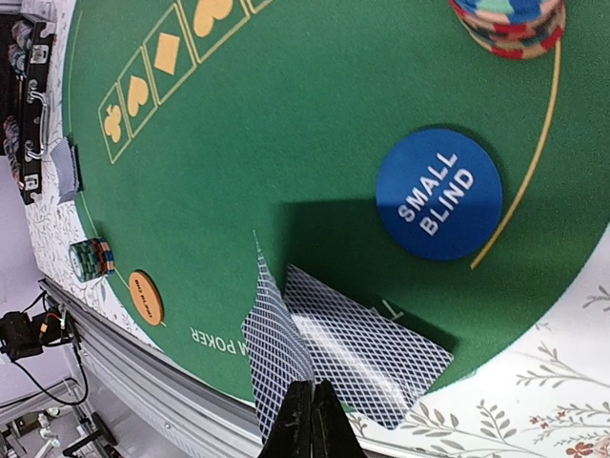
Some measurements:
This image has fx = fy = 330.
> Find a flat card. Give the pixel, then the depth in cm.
(372, 358), 13.4 centimetres
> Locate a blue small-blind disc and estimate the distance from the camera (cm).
(438, 194), 11.0 centimetres
